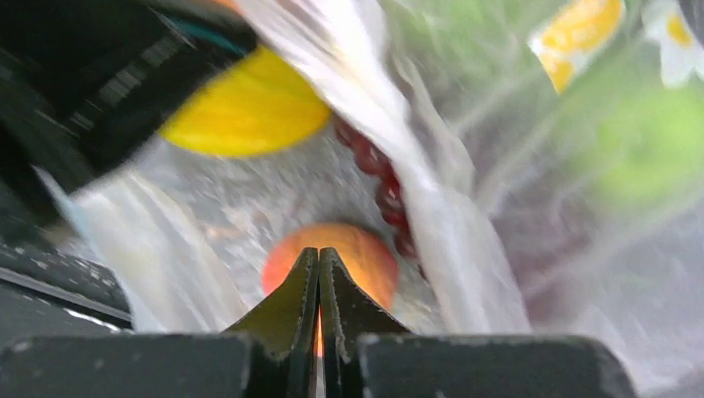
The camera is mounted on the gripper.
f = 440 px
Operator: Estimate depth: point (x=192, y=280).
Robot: Roughly 10.2 in.
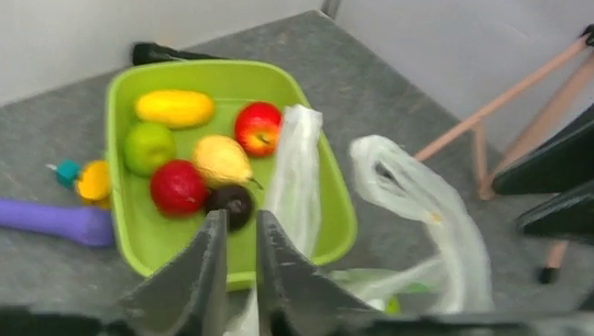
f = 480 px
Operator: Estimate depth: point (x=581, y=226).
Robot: Roughly 9.5 in.
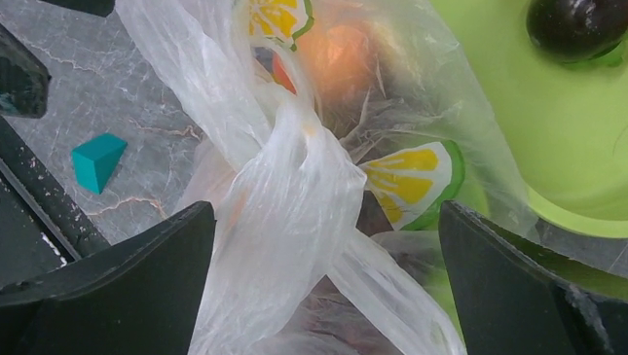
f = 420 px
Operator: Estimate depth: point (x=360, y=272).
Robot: Roughly 6.8 in.
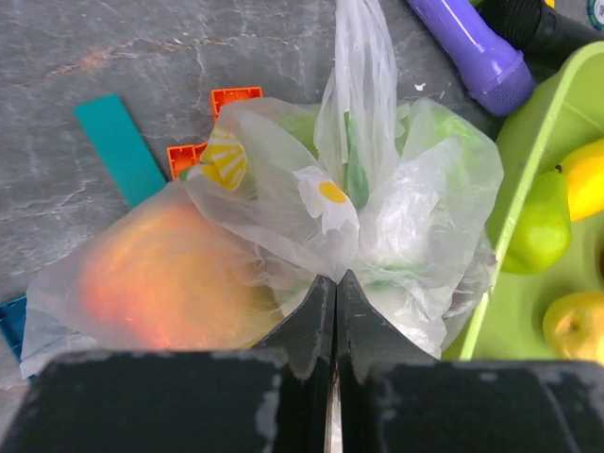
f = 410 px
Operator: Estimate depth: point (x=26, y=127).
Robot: Roughly 9.6 in.
